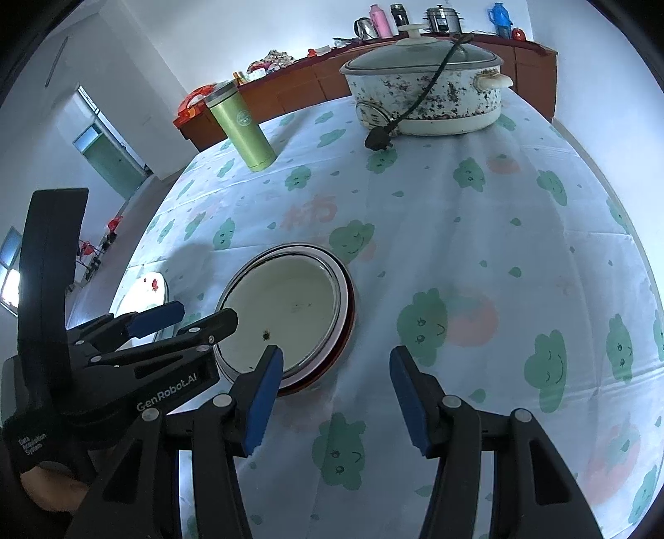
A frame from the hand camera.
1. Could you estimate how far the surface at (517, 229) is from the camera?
0.215 meters.
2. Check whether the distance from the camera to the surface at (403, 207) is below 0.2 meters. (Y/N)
N.
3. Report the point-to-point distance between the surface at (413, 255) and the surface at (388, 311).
0.064 meters.
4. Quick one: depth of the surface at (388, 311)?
0.223 meters.
